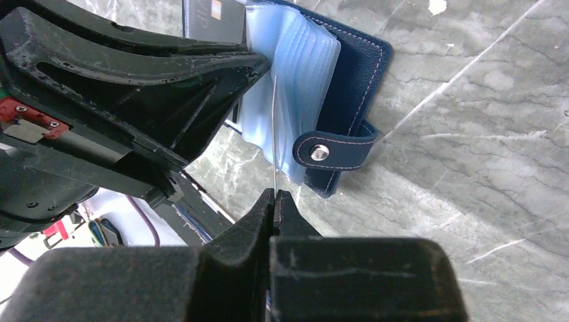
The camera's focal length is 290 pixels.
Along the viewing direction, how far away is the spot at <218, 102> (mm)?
Looks like 171 mm.
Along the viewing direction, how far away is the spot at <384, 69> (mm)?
Looks like 142 mm.
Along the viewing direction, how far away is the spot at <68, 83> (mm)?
Looks like 99 mm.
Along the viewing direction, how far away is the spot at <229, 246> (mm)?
Looks like 76 mm.
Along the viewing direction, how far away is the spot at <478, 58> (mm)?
Looks like 118 mm.
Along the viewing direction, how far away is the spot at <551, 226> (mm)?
Looks like 122 mm.
